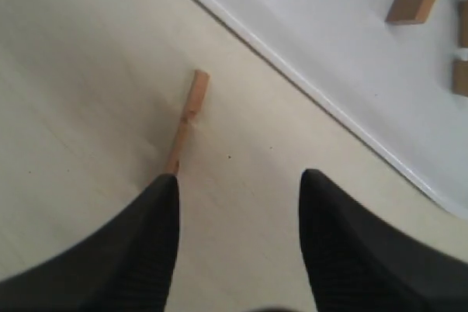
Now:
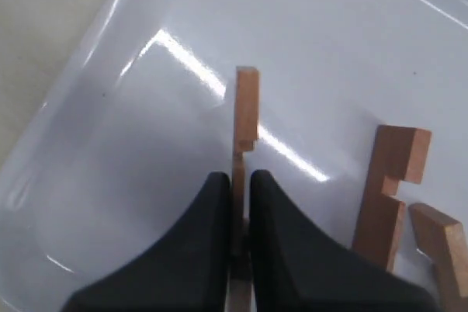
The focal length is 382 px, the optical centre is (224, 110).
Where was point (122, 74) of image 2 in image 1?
out of view
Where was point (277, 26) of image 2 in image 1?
out of view
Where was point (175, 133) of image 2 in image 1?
out of view
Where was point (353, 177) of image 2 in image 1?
out of view
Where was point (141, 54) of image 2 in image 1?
out of view
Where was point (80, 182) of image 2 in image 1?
out of view
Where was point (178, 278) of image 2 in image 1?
on the gripper
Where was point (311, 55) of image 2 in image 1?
out of view
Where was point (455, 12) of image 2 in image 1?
out of view
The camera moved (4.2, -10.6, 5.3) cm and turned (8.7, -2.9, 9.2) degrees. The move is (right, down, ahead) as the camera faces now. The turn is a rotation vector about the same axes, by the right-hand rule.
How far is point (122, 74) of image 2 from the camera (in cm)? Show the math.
In image 1: out of view, so can't triangulate
Depth by eye ≈ 14.5 cm
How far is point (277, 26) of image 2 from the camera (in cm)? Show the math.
In image 1: out of view, so can't triangulate
Depth by eye ≈ 14.9 cm
